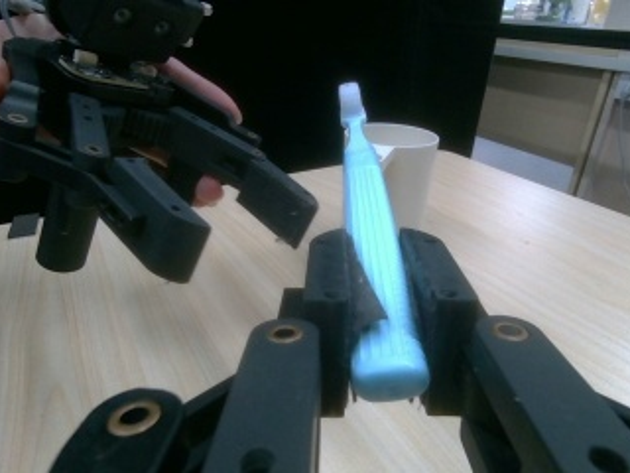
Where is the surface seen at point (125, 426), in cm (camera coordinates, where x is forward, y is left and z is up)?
(5.7, 2.5, -2.5)

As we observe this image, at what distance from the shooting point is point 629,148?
137.0cm

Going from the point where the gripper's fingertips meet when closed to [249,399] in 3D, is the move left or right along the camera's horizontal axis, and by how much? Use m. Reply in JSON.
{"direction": "left", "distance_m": 0.022}

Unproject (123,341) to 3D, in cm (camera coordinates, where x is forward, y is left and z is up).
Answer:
(26.2, 11.6, -6.4)

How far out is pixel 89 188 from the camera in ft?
0.454

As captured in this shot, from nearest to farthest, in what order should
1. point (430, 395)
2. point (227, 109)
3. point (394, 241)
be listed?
1. point (430, 395)
2. point (394, 241)
3. point (227, 109)

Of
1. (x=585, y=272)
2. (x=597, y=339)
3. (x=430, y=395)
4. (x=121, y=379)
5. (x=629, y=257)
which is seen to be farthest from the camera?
(x=629, y=257)

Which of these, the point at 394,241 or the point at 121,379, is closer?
the point at 394,241

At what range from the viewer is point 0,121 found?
0.132 m

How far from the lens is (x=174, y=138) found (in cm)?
19.8

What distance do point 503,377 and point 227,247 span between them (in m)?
0.318

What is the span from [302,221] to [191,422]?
0.395 ft

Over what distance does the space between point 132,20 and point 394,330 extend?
0.549 ft

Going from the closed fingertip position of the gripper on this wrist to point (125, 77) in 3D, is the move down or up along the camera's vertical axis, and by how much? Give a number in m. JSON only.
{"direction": "up", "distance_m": 0.076}

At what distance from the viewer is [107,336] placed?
266 millimetres

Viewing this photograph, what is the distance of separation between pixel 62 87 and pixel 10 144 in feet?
0.165

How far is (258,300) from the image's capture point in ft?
0.983

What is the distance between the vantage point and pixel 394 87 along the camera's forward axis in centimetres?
99.8

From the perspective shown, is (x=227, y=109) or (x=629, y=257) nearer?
(x=227, y=109)

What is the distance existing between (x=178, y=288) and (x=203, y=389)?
0.323 feet

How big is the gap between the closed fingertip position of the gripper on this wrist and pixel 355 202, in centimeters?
2.3

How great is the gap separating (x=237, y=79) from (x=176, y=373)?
26.16 inches

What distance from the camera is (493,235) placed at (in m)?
0.391

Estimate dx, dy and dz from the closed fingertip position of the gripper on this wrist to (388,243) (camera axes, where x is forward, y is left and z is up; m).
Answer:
(-0.011, -0.004, 0.007)

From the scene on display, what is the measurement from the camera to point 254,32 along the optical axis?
78.0 centimetres

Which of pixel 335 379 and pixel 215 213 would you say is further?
pixel 215 213

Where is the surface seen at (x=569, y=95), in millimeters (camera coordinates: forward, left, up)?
(1453, -895, 494)
